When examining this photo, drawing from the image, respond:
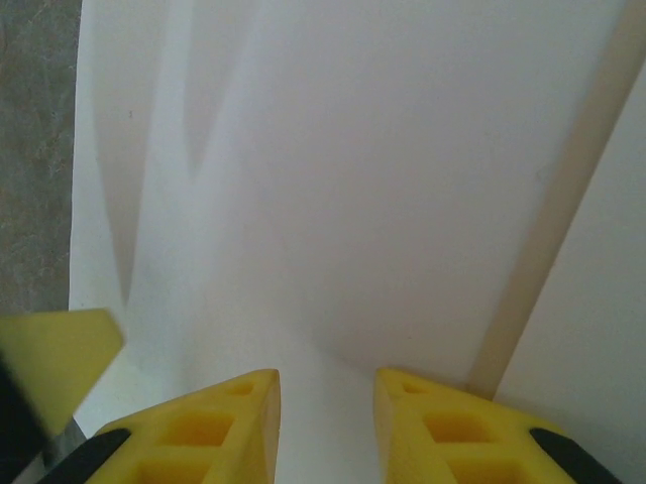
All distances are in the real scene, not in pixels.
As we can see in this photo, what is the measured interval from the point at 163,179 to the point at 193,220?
2.1 cm

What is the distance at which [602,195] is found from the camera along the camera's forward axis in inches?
2.43

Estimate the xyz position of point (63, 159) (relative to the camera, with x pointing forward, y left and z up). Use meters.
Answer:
(0.192, 0.130, 0.039)

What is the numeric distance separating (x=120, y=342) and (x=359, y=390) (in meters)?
0.086

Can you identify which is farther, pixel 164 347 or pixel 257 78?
pixel 164 347

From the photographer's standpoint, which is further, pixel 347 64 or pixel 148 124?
pixel 148 124

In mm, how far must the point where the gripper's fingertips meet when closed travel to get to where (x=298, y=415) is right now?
27

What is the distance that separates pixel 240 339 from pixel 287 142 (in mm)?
64

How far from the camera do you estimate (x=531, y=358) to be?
2.82 inches

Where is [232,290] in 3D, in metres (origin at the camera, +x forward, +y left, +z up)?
(0.124, 0.030, -0.016)

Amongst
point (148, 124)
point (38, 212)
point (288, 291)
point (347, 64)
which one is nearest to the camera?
point (347, 64)

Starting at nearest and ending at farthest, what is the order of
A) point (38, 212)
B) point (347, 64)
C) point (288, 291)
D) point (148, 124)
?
point (347, 64) → point (288, 291) → point (148, 124) → point (38, 212)

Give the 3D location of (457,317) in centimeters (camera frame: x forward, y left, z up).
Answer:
(7.9, -2.6, -1.6)

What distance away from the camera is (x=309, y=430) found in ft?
0.365

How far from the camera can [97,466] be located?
55 millimetres

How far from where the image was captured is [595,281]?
0.064 m

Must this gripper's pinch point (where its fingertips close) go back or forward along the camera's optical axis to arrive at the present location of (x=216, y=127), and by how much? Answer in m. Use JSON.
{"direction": "forward", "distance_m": 0.024}

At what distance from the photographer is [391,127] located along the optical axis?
82mm

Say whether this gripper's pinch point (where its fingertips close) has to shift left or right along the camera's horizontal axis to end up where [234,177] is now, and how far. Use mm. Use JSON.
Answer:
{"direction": "left", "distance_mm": 27}

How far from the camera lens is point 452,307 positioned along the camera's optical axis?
8.0cm

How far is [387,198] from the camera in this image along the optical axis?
8.5 cm

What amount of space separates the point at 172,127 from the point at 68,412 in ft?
0.295

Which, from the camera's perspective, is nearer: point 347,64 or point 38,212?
point 347,64

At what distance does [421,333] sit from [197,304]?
0.084m

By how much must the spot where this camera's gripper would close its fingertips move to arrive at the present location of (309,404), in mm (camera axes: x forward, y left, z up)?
(16, 5, -11)

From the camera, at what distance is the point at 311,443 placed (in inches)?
4.39
